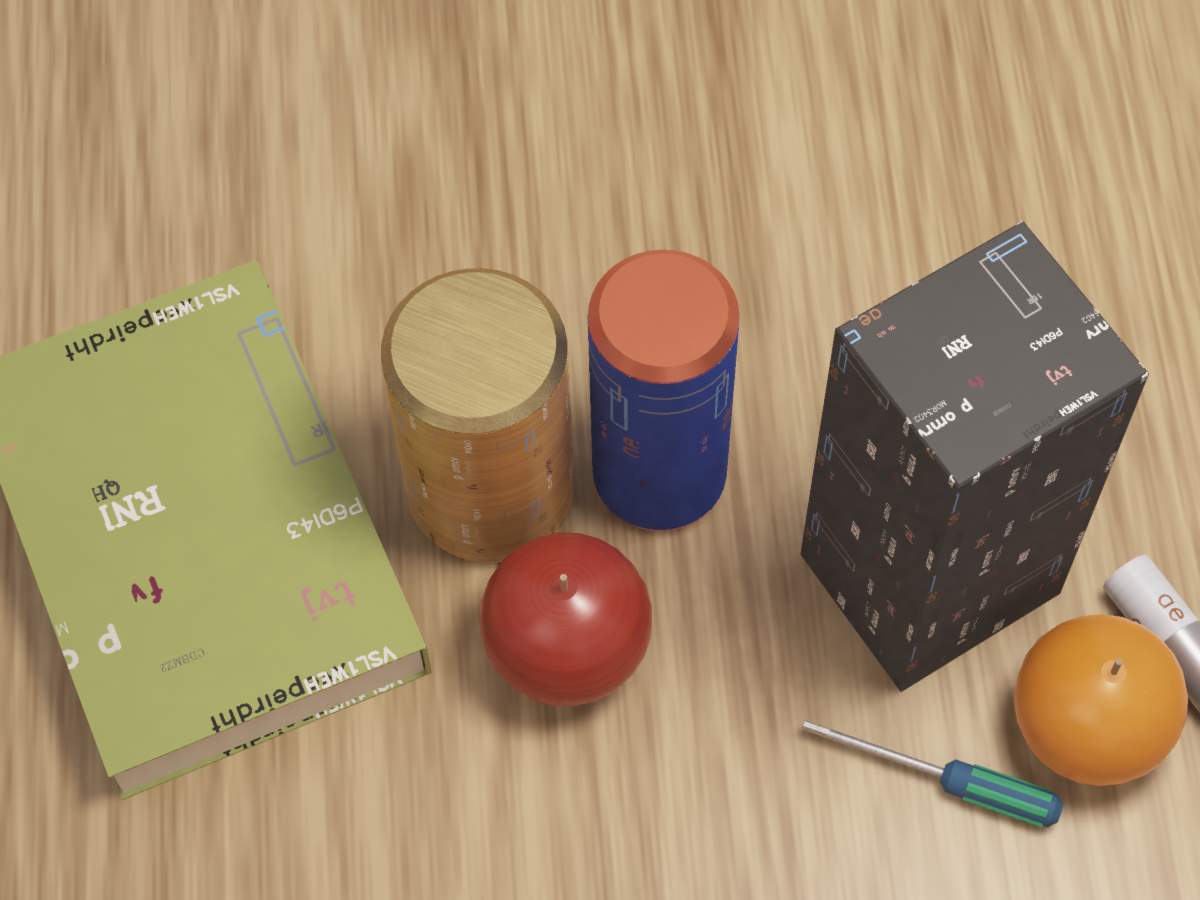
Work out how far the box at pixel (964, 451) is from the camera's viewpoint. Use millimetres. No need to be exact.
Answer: The depth is 787 mm.
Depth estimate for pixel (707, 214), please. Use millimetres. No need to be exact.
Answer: It's 1041 mm away.
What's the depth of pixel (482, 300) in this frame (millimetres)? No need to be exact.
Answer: 885 mm or so.
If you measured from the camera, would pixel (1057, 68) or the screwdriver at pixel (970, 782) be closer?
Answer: The screwdriver at pixel (970, 782) sits closer.
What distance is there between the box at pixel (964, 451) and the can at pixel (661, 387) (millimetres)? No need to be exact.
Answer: That's roughly 123 mm.
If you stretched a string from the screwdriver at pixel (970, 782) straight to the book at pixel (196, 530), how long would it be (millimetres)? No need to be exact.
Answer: approx 306 mm
